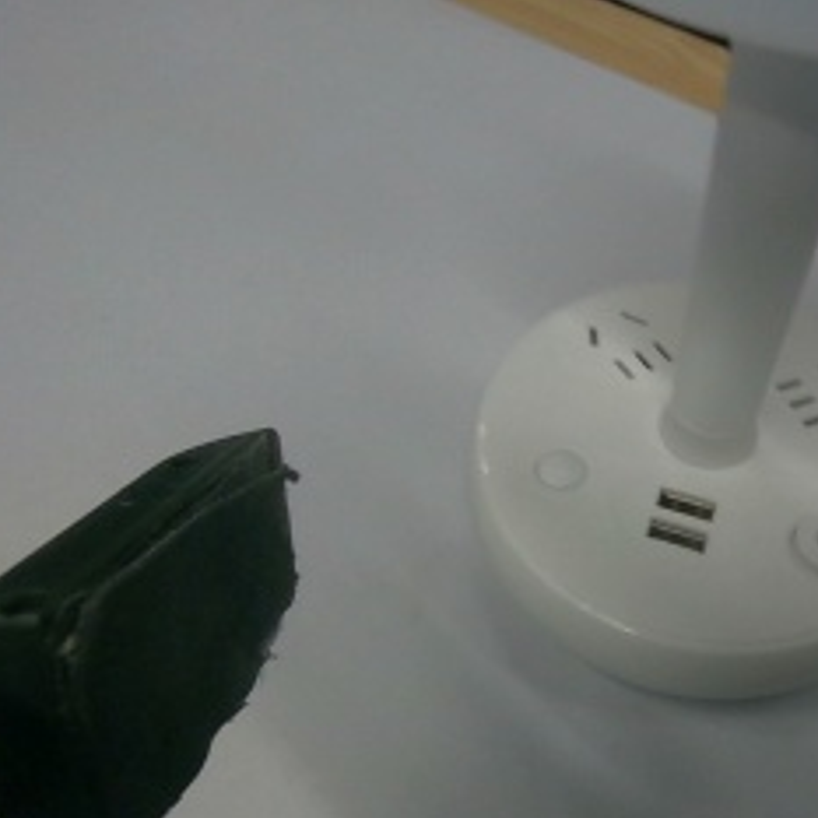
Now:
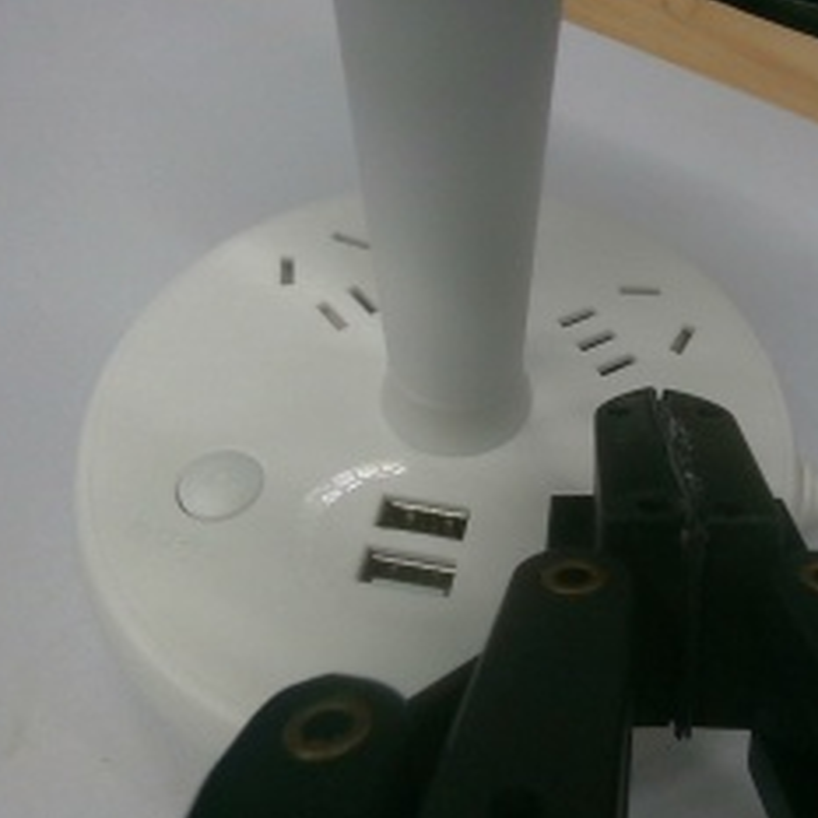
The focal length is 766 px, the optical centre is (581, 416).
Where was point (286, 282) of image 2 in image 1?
[593, 344]
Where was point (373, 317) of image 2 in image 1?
[651, 373]
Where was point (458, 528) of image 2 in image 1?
[706, 514]
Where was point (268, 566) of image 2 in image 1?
[592, 522]
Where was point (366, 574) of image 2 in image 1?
[651, 534]
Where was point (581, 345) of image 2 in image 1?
[791, 404]
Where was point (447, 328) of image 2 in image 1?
[722, 387]
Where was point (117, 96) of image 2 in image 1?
[450, 194]
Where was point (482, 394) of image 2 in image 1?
[732, 430]
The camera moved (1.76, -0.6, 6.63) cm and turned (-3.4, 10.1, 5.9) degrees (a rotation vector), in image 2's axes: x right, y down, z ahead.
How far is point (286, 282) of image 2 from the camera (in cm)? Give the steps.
Match in image 1: (593, 344)
Lens distortion: small
Corrected for the turn = (593, 344) rotated by (3.4, -10.1, -5.9) degrees = (447, 303)
Shift in x = 447 - 286 = 161 px
Pixels from centre = 447 - 581 = -134 px
Depth = (focal length * move right - pixels from centre * move ahead) / shift = (766 * 1.76 - (-134) * 6.63) / 161 = (1348.16 - (-888.42)) / 161 = 2236.58 / 161 = 13.9 cm
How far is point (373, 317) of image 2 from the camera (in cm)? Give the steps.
Match in image 1: (651, 373)
Lens distortion: small
Corrected for the turn = (651, 373) rotated by (3.4, -10.1, -5.9) degrees = (509, 327)
Shift in x = 509 - 373 = 136 px
Pixels from centre = 509 - 581 = -72 px
Depth = (focal length * move right - pixels from centre * move ahead) / shift = (766 * 1.76 - (-72) * 6.63) / 136 = (1348.16 - (-477.36)) / 136 = 1825.52 / 136 = 13.4 cm
